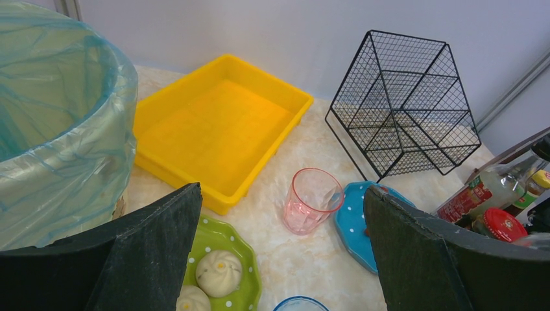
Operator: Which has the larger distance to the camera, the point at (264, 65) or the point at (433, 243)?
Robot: The point at (264, 65).
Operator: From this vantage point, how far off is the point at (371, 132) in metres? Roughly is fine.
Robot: About 0.74m.
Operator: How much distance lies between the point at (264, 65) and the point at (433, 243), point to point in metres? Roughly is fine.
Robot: About 0.70m.
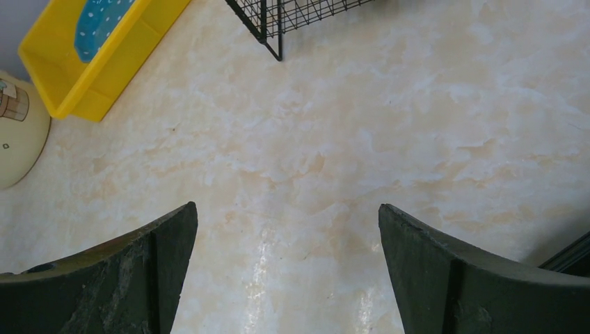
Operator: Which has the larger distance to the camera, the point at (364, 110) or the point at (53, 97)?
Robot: The point at (53, 97).
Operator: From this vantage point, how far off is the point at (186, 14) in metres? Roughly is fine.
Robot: About 0.45m.
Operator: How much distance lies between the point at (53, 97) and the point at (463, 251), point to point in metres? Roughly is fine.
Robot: About 0.57m.
